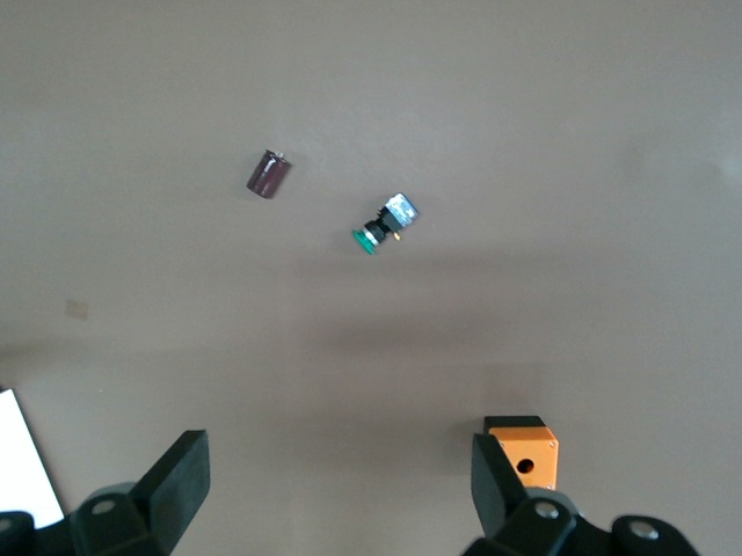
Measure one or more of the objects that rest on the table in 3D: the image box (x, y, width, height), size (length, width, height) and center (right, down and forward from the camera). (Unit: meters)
dark brown battery: [247, 151, 45, 48]; [0.054, 0.031, 0.025]; [-0.120, -0.124, 0.538] m

